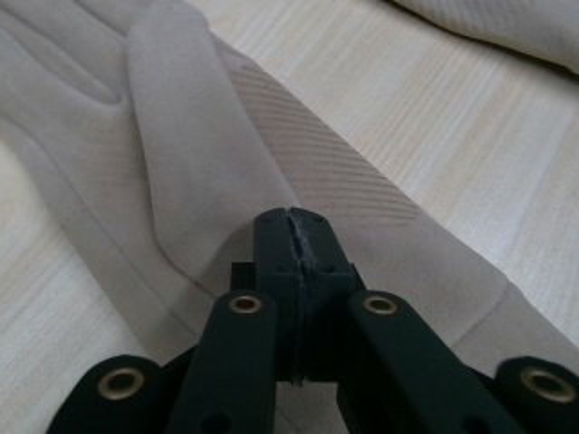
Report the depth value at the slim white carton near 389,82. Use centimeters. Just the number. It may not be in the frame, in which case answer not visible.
not visible
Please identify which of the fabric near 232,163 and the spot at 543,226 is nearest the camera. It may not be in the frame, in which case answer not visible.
fabric near 232,163
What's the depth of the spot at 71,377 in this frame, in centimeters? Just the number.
10.1
